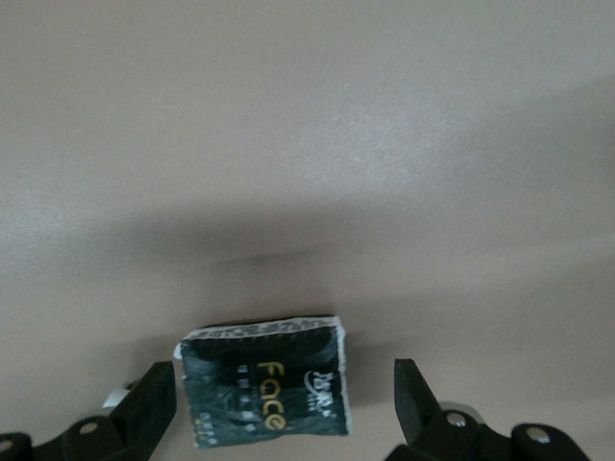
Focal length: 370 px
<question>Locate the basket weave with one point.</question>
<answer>No basket weave visible.</answer>
<question>At which pixel can you see the snack packet, and how far away, in inches?</question>
<answer>(265,391), 6 in</answer>
<question>Would the surface at (470,394) be more than 20 in from the camera in this shot? True or false?</question>
<answer>False.</answer>
